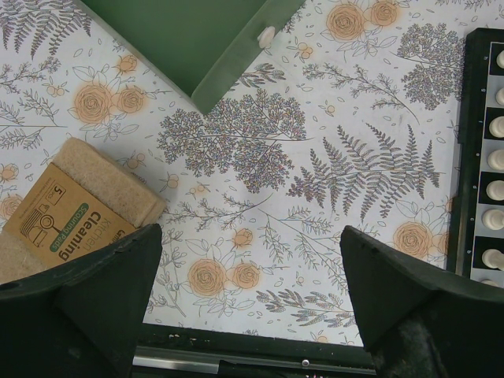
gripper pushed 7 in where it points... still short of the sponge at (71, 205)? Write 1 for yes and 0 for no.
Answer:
0
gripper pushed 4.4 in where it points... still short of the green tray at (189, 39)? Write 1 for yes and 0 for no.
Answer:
1
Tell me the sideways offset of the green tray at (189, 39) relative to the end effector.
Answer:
Looks like 6.7 cm left.
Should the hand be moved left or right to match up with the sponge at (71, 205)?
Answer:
My answer: left.
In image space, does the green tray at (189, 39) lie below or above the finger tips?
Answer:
The green tray at (189, 39) appears above the finger tips in the shot.
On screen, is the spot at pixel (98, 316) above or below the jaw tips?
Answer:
In the image, the spot at pixel (98, 316) is below the jaw tips.
